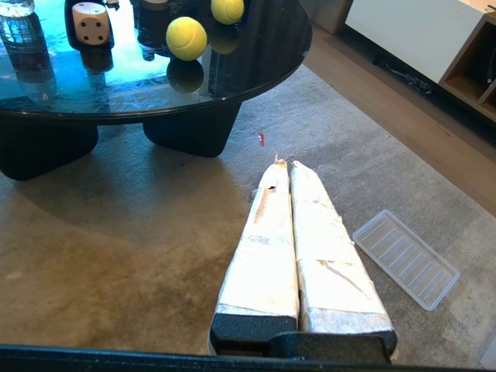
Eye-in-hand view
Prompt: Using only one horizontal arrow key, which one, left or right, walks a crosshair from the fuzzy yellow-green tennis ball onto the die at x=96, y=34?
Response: Left.

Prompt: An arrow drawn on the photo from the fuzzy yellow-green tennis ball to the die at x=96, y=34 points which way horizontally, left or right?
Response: Left.

